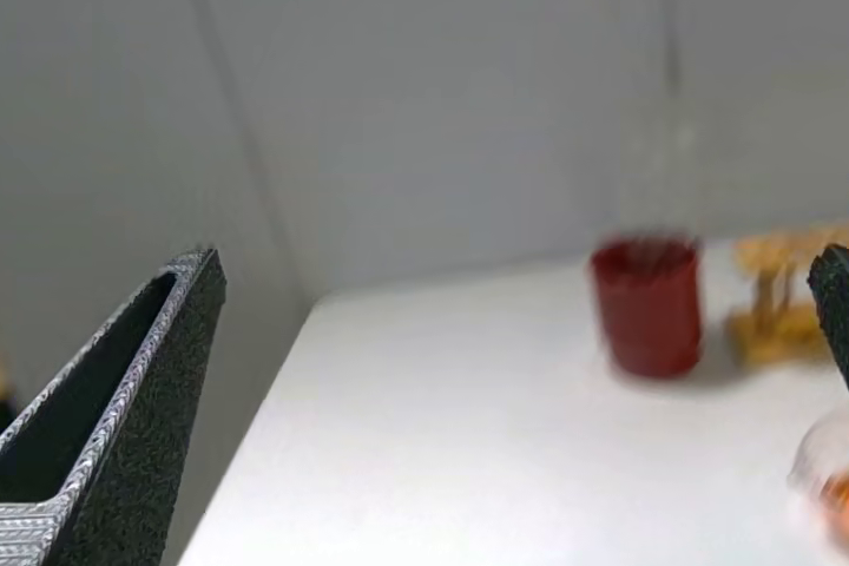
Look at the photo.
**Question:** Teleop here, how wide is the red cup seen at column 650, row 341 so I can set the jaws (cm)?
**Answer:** 7.0 centimeters

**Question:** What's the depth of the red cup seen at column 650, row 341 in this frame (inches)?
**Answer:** 21.2 inches or so.

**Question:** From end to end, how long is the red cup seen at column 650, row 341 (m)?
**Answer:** close to 0.106 meters

